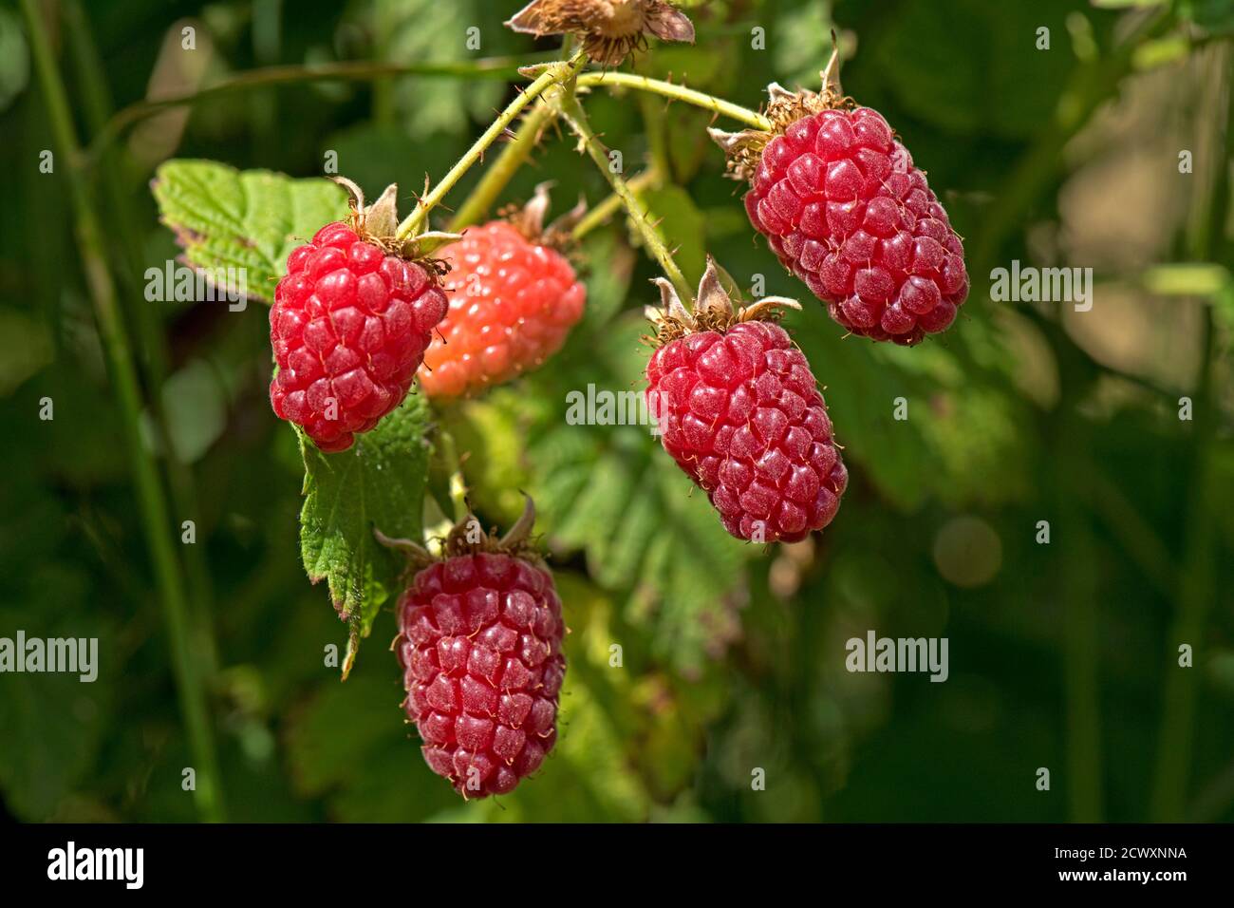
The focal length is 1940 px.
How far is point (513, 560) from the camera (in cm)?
27.7
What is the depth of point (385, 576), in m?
0.28
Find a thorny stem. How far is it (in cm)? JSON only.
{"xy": [626, 197], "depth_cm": 26.5}
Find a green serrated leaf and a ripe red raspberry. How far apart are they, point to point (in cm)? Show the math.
Green serrated leaf: pixel (364, 508), depth ~ 27.2 cm
Ripe red raspberry: pixel (484, 661), depth ~ 26.7 cm
Difference in the image plane ~ 2.7 cm
Depth difference = 27.2 - 26.7 = 0.5 cm
Distance = sqrt(difference in the image plane**2 + depth difference**2) = sqrt(2.7**2 + 0.5**2) = 2.7 cm
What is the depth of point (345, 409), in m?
0.24
